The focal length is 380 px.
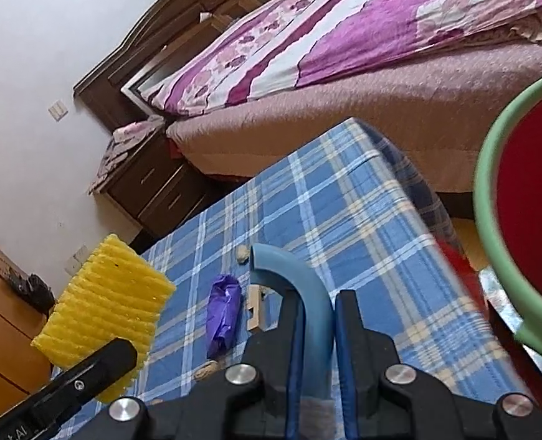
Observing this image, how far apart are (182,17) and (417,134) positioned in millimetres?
1909

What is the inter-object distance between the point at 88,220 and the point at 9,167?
0.56 m

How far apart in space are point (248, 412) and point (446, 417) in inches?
1.61

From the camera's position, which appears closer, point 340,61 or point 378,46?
point 378,46

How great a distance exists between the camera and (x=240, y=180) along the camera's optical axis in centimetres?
166.2

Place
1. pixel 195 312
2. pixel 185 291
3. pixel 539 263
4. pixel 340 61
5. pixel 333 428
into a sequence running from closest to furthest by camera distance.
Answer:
pixel 333 428 → pixel 539 263 → pixel 195 312 → pixel 185 291 → pixel 340 61

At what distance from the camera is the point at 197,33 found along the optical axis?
6.852 feet

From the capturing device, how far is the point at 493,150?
0.742 ft

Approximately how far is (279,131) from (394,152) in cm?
62.8

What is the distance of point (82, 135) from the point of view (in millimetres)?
1912

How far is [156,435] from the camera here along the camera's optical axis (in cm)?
6.8

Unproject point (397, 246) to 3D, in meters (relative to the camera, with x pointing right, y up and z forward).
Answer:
(0.094, -0.021, 0.275)

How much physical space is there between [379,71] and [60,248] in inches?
73.93

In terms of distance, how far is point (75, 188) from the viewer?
6.302ft

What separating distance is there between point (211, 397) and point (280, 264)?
2.17 inches

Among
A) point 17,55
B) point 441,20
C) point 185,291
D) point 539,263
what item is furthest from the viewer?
point 17,55

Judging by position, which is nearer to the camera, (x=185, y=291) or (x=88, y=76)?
(x=185, y=291)

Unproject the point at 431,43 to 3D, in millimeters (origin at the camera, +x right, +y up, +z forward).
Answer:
(306, 345, 642)

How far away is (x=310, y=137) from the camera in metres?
1.03

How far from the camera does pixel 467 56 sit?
0.58 meters

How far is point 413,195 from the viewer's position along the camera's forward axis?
575 millimetres

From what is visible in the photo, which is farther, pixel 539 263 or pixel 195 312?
pixel 195 312

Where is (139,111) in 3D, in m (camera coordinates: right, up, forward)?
(-0.753, 0.603, 2.018)
